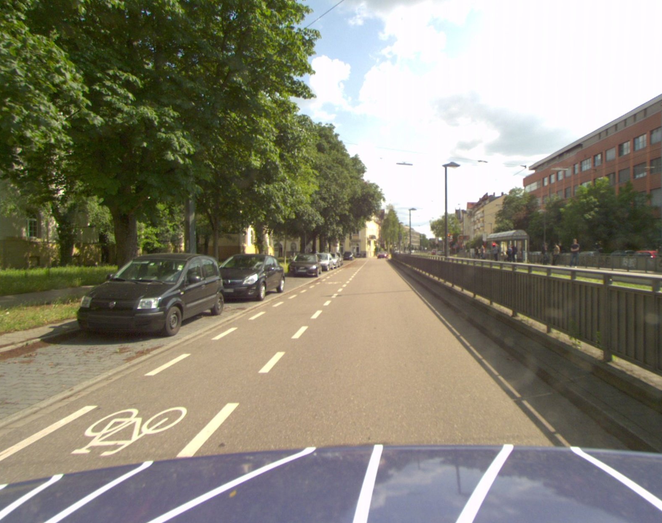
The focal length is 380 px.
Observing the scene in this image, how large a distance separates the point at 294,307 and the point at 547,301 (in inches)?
314

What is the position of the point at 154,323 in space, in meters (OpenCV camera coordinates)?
(-2.98, 1.06, 7.12)

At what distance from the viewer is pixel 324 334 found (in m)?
7.80

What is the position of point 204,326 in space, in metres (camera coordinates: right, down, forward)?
(-2.73, 1.45, 9.06)

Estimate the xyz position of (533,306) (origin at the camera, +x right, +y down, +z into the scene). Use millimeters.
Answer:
(3235, 718, 5714)

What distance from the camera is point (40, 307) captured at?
36.8 feet

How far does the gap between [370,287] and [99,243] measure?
28395mm

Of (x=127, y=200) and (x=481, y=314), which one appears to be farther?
(x=127, y=200)

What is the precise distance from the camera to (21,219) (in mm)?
29717

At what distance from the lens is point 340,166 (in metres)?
38.1

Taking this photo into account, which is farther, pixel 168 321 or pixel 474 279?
pixel 474 279

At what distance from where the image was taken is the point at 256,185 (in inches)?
747

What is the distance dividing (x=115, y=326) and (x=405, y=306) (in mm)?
6951

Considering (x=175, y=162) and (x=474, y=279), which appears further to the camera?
(x=175, y=162)

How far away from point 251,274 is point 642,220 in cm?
4830

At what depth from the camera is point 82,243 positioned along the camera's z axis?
37186 millimetres

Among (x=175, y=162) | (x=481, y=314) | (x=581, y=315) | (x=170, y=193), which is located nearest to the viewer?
(x=581, y=315)

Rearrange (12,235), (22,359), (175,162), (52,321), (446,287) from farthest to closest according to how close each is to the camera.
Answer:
(12,235)
(446,287)
(175,162)
(52,321)
(22,359)

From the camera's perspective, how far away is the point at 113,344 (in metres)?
7.53

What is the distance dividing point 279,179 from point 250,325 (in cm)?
1156

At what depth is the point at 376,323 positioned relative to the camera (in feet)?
28.5

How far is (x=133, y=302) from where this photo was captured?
7.16m

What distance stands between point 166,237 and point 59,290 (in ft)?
93.9
